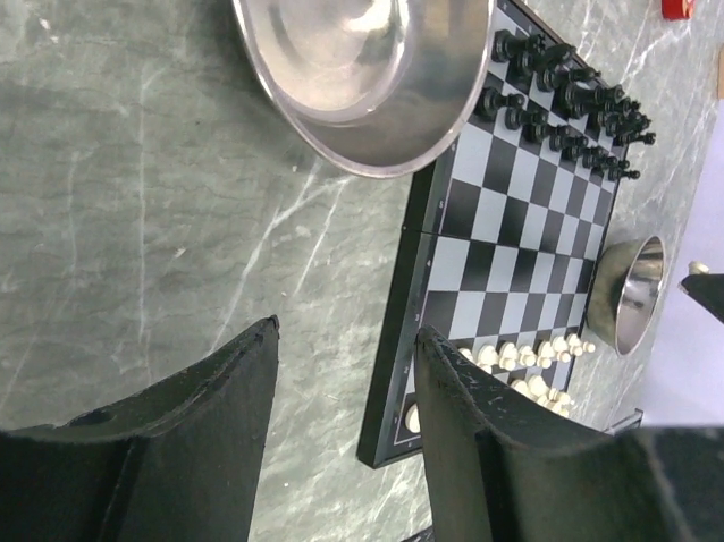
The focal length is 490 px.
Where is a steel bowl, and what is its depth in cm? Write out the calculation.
Position in the image: (615, 284)
Edge pixels: (612, 346), (638, 240)
Apparent size = sqrt((638 - 612)^2 + (346 - 240)^2) = 109 px
True size ≈ 10.9 cm
Distance from the camera = focal length * true size / apparent size = 490 * 10.9 / 109 = 49.0 cm
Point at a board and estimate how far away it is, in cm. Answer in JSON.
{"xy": [508, 206], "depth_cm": 32.3}
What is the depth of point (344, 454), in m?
0.288
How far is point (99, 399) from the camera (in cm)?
18.0
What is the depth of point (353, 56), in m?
0.223
